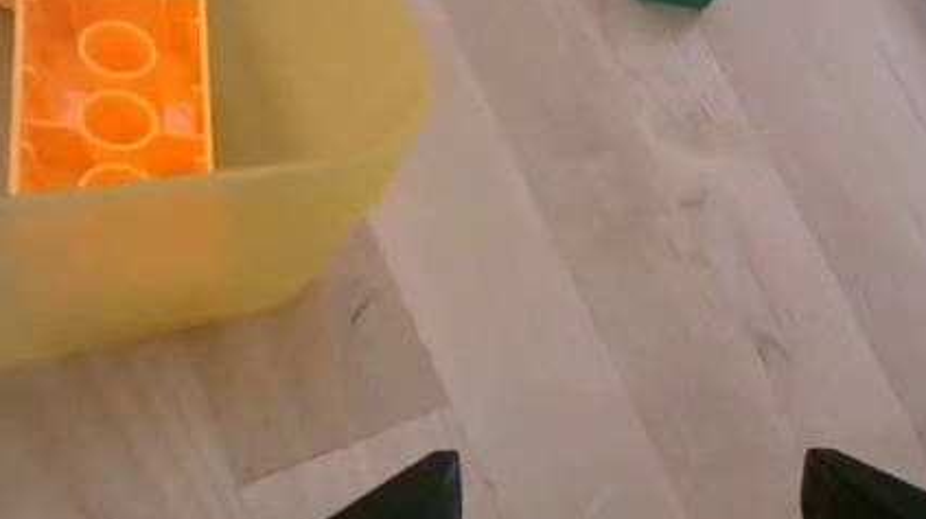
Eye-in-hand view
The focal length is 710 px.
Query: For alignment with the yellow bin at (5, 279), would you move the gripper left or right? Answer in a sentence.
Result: The side of the gripper that the yellow bin at (5, 279) is on is the left.
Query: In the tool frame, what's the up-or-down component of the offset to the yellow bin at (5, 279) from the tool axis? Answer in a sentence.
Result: In the eye-in-hand camera, the up/down gap between the gripper's aim and the yellow bin at (5, 279) is 0.033 metres up.
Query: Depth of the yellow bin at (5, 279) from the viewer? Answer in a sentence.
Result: The photo places the yellow bin at (5, 279) at a depth of 0.091 metres.
